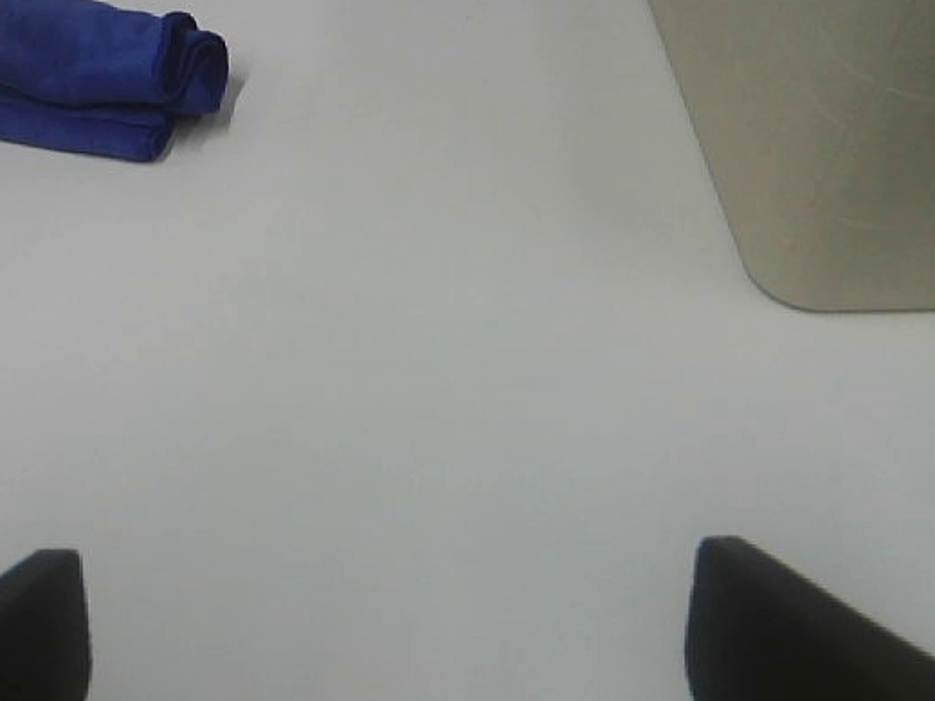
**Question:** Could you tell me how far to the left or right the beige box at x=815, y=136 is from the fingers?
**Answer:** 18.4 centimeters to the right

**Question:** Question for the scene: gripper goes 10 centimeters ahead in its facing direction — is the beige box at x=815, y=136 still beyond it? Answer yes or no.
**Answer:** Yes

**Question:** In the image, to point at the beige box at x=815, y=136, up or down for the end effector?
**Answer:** Up

